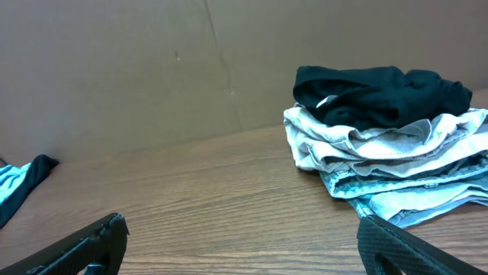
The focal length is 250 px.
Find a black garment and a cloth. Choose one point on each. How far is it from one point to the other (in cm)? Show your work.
Black garment: at (386, 98), depth: about 30.1 cm
Cloth: at (331, 148), depth: about 32.2 cm
Offset in the image plane: about 8.7 cm
Depth offset = 32.2 - 30.1 = 2.1 cm
Distance = sqrt(offset in the image plane^2 + depth offset^2) = sqrt(8.7^2 + 2.1^2) = 8.9 cm
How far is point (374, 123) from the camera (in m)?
0.329
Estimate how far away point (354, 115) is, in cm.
33.8
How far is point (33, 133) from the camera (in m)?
0.746
